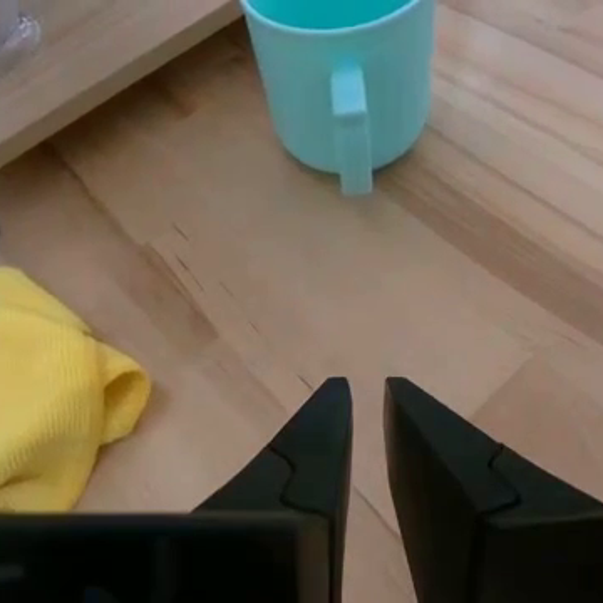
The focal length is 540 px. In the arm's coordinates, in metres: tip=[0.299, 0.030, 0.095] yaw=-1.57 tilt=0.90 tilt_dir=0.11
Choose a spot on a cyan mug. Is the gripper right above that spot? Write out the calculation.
Cyan mug: pixel (344, 49)
Going straight down, the gripper lands at: (392, 505)
Offset right in the image ≈ -0.006 m
Offset up in the image ≈ 0.157 m
Image right, in the arm's axes = (cos(yaw), sin(yaw)) = (cos(-1.57), sin(-1.57)) = (0.001, -1.000)
Image up, in the arm's axes = (-sin(yaw), cos(yaw)) = (1.000, 0.001)
Move = offset right × image right + offset up × image up = -0.006 × (0.001, -1.000) + 0.157 × (1.000, 0.001) = (0.157, 0.006) m
Target = tip + move = (0.299, 0.030) + (0.157, 0.006) = (0.456, 0.036) m
Distance to move = √(0.157² + 0.006²) = 0.157 m
Lined up (within 0.02 m)? 0.157 ≥ 0.02, so no
